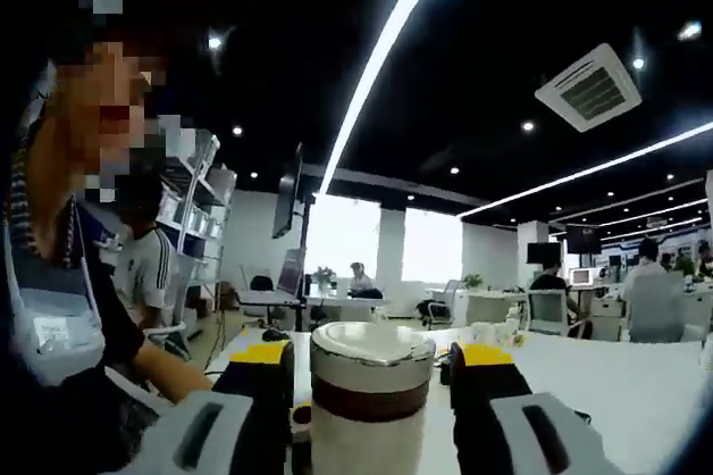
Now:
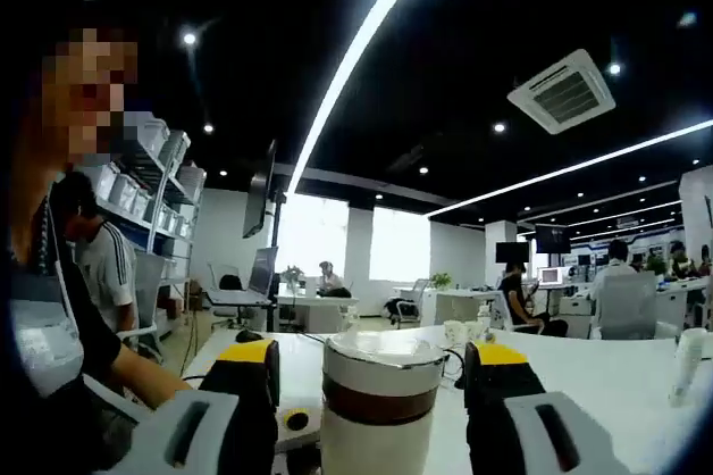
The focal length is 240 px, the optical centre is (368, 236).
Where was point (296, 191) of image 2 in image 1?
[328, 192]
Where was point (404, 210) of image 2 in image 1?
[436, 211]
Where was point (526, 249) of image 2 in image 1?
[557, 249]
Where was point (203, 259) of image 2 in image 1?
[234, 260]
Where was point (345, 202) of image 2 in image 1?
[377, 203]
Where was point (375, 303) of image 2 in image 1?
[406, 305]
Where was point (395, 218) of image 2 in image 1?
[427, 219]
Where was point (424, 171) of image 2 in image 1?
[454, 171]
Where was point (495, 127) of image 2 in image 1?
[524, 126]
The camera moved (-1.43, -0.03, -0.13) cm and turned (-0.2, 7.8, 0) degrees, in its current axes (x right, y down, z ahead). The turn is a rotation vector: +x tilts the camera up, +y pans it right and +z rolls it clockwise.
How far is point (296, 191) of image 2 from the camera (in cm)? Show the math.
Same point in image 1: (328, 192)
Lens distortion: small
With the camera's turn undone = (328, 192) rotated by (0.2, -7.8, 0) degrees = (293, 190)
Shift in x = 293 - 296 = -3 px, too small to triangulate
Depth: about 469.2 cm
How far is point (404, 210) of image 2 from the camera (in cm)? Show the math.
Same point in image 1: (436, 211)
Lens distortion: small
With the camera's turn undone = (436, 211) rotated by (0.2, -7.8, 0) degrees = (402, 211)
Shift in x = 402 - 404 = -2 px, too small to triangulate
Depth: about 543.0 cm
